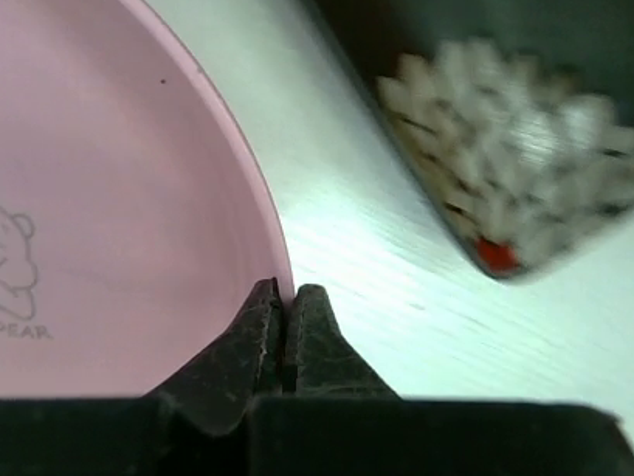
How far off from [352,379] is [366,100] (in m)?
0.101

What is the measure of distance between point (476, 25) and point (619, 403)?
0.562 feet

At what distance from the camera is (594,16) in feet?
0.600

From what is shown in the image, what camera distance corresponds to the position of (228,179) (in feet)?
0.487

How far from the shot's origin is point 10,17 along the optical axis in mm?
148

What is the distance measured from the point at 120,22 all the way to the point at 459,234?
110mm

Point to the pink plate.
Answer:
[36, 131]

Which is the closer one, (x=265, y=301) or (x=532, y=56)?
(x=265, y=301)

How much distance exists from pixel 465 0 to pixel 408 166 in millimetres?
52

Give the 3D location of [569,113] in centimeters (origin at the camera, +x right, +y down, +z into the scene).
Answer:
(8.0, -3.9, 19.0)

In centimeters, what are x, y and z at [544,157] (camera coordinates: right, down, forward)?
(7.2, -2.6, 19.1)

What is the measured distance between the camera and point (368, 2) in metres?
0.167

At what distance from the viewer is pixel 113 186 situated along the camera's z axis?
16.2 centimetres

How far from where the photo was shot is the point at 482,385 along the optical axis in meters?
0.241

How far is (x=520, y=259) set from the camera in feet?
0.621

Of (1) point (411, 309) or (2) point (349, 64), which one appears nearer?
(2) point (349, 64)

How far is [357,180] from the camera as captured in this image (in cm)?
20.3
